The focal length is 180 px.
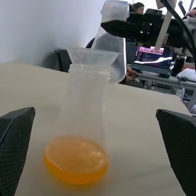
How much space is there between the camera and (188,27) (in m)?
0.305

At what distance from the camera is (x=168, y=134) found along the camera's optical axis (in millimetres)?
90

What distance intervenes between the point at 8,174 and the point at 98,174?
6.85 inches

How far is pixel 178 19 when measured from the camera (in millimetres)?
276

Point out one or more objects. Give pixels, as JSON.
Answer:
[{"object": "funnel", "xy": [92, 58]}]

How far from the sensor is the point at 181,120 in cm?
8.0

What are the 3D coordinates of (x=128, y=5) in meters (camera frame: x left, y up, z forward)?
(-0.053, 0.164, 0.325)

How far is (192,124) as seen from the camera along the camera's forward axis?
74 millimetres

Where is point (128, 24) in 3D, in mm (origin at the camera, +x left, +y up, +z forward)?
(-49, 120, 297)

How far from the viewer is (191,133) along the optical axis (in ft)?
0.237

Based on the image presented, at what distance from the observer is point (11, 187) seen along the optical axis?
6.5 cm

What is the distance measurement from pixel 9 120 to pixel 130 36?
0.903 feet

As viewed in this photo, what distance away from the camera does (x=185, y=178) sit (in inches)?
2.94

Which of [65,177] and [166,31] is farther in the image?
[166,31]

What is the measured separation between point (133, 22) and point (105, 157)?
0.744ft
